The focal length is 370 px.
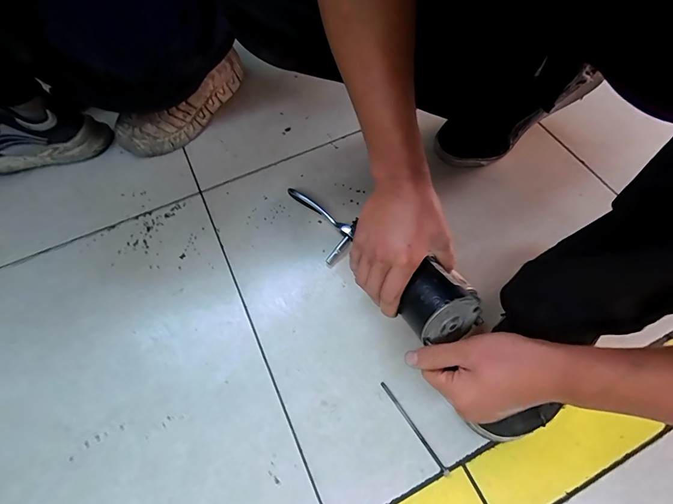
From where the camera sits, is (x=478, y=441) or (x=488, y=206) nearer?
(x=478, y=441)

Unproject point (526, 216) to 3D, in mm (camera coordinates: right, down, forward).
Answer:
(300, -56, 586)

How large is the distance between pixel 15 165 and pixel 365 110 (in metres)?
0.624

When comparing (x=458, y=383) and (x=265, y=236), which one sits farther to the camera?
(x=265, y=236)

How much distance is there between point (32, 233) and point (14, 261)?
0.050m

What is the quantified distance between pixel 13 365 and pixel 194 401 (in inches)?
10.03

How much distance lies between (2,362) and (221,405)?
30.6 cm

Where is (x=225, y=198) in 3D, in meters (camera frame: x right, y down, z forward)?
(-0.186, -0.090, 0.621)

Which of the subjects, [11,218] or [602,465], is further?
[11,218]

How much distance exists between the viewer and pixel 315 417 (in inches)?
17.99

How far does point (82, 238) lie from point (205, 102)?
1.026 ft

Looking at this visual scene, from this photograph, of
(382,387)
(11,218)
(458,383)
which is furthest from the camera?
(11,218)

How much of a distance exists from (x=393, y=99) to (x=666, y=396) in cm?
32.1

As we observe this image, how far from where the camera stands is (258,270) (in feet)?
1.828

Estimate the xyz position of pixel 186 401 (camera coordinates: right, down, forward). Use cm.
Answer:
(-18.9, 18.9, 46.5)

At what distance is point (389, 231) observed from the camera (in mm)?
384

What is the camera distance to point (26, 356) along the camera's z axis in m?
0.498

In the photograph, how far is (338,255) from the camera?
54.9 cm

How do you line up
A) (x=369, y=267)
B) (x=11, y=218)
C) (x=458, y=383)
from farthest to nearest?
(x=11, y=218), (x=369, y=267), (x=458, y=383)

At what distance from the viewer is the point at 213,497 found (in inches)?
16.40

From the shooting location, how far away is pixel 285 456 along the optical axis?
0.436 meters

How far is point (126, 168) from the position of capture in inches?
25.49

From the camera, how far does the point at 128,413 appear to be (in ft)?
1.510
